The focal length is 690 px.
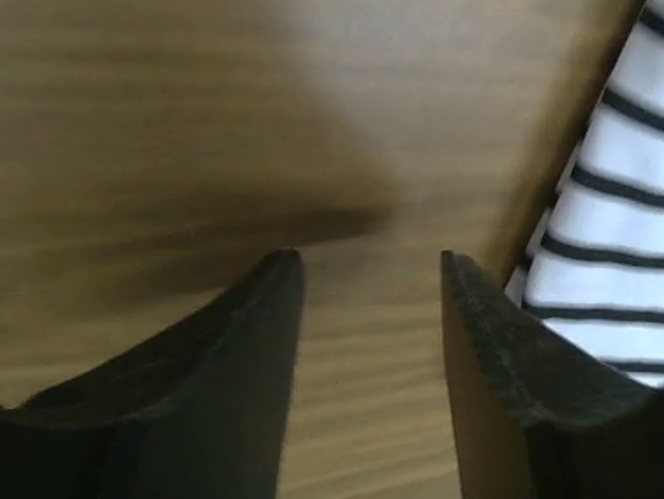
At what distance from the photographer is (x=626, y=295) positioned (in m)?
0.18

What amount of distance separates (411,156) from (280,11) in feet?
0.14

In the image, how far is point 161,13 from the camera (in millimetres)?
115

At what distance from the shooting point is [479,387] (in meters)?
0.08

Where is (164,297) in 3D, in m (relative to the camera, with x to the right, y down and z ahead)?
(-0.035, 0.010, 0.150)

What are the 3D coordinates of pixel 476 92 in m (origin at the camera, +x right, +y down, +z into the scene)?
(0.031, -0.034, 0.144)

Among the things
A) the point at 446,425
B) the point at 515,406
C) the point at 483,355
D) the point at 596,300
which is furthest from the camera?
the point at 446,425

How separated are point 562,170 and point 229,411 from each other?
11.0 centimetres

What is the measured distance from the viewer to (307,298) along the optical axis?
163mm

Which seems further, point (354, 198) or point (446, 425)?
point (446, 425)

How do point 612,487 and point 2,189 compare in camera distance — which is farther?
point 2,189

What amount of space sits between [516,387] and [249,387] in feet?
0.14

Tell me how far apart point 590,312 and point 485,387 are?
117 mm

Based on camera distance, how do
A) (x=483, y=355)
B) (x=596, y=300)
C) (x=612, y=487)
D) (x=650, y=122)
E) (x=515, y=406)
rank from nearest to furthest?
(x=612, y=487)
(x=515, y=406)
(x=483, y=355)
(x=650, y=122)
(x=596, y=300)

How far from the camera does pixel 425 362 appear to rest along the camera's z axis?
7.55 inches

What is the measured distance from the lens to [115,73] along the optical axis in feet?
0.39

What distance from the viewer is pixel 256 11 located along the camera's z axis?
0.392ft

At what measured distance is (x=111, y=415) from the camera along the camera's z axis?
70 mm

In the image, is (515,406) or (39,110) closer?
(515,406)

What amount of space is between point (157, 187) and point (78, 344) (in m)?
0.04

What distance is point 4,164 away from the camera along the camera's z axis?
0.12 meters

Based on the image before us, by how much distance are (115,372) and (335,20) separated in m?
0.07

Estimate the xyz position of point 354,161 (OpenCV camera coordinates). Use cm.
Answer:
(0.5, -1.9, 14.5)
